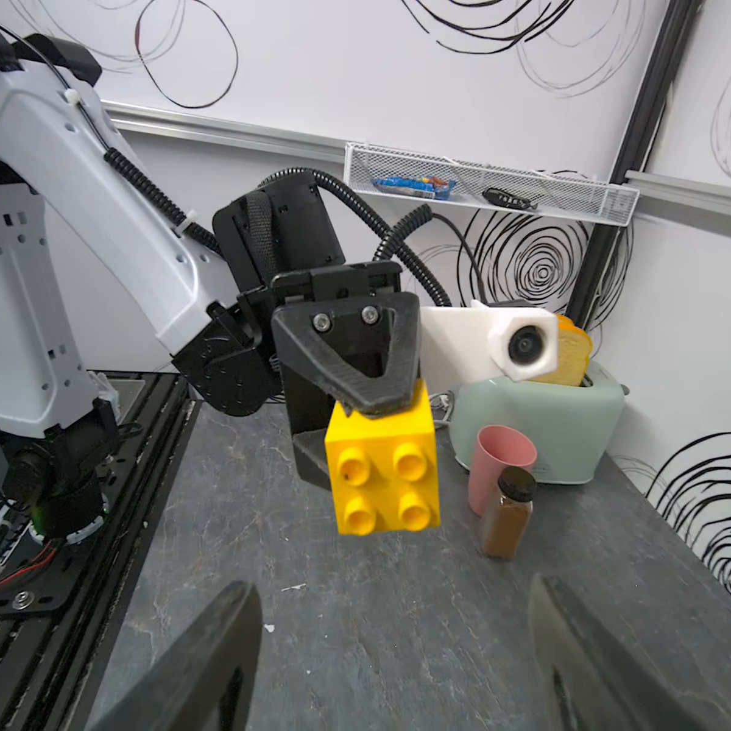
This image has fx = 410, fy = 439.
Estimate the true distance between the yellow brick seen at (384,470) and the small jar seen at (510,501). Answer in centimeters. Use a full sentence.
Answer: From the yellow brick seen at (384,470) to the small jar seen at (510,501) it is 40.0 centimeters.
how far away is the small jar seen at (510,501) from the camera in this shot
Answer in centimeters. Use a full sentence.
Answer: Relative to the camera, the small jar seen at (510,501) sits at a depth of 47.4 centimeters.
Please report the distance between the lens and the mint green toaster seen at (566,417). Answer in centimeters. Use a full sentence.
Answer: The mint green toaster seen at (566,417) has a depth from the camera of 56.9 centimeters.
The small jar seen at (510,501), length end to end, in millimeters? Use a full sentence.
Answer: At full length, the small jar seen at (510,501) measures close to 113 millimeters.
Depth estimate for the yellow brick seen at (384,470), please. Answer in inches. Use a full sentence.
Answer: From where the picture was taken, the yellow brick seen at (384,470) is about 4.6 inches away.
